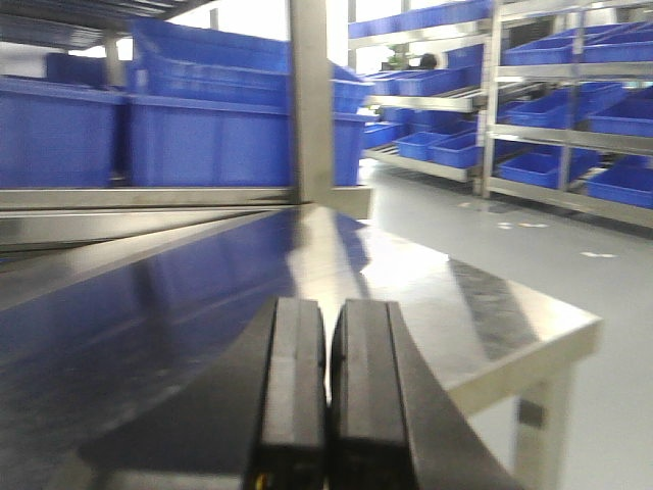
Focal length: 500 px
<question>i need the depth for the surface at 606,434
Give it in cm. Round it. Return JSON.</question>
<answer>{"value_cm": 127}</answer>
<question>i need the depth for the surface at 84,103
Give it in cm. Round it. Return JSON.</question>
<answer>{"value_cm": 80}</answer>
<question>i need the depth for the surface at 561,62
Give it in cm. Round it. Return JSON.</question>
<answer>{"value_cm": 267}</answer>
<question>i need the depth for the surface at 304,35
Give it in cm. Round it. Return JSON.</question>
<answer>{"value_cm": 81}</answer>
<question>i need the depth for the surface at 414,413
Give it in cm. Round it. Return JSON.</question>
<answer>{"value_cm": 8}</answer>
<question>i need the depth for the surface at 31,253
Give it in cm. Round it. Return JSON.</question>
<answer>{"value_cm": 70}</answer>
